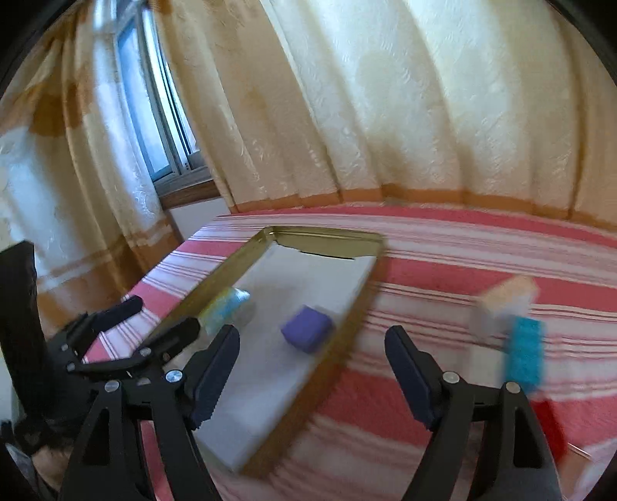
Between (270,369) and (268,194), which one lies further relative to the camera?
(268,194)

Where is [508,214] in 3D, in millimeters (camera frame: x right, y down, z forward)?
(369, -96, 323)

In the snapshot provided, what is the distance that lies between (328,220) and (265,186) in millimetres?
191

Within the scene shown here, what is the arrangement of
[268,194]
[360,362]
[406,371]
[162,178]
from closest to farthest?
[406,371] → [360,362] → [268,194] → [162,178]

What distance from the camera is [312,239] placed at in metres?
0.35

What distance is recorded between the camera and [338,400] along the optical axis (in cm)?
17.8

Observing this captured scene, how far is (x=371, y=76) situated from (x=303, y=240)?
0.32 m

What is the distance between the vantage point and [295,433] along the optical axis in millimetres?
148

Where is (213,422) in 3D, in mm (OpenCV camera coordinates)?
(-92, 147, 173)

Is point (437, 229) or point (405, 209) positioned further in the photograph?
point (405, 209)

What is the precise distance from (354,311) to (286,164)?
0.39 metres

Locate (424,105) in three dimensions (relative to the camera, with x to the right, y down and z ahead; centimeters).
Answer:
(17.7, -25.2, 27.8)

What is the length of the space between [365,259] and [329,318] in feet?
0.37

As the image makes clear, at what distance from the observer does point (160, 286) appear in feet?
1.37

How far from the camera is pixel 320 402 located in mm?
175

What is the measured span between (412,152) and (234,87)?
37.7 cm

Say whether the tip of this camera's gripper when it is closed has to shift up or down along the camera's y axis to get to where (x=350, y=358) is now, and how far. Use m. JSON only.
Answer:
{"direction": "down", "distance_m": 0.051}

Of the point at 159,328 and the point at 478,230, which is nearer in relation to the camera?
the point at 159,328

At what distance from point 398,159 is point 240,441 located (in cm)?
46.7

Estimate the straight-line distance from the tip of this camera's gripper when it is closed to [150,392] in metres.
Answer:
0.09

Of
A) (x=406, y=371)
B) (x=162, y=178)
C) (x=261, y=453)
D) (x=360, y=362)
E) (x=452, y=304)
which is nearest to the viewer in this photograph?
(x=406, y=371)

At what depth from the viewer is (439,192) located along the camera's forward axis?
1.233 ft

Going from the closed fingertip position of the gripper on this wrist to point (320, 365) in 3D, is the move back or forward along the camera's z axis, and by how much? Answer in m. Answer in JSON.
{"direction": "forward", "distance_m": 0.032}

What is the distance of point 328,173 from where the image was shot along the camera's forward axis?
1.478ft

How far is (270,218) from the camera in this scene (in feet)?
1.76

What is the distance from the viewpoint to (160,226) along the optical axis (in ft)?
2.69

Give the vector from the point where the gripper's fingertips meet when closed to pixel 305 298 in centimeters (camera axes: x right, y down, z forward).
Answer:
(-0.9, 0.4, 15.6)
